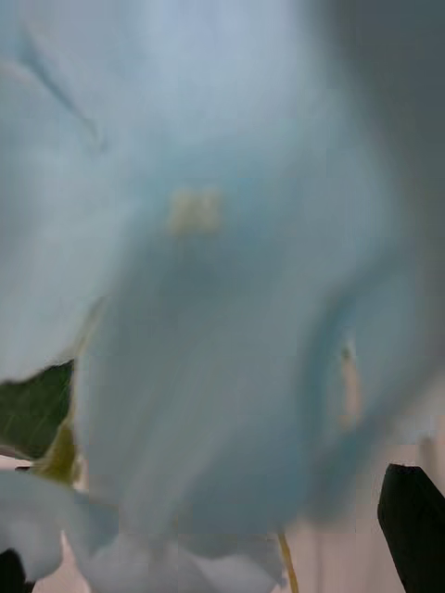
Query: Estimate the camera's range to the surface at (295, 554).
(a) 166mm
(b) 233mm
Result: a
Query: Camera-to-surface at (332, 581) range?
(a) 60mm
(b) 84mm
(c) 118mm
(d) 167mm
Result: d
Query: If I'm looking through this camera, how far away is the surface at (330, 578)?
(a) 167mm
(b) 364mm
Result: a
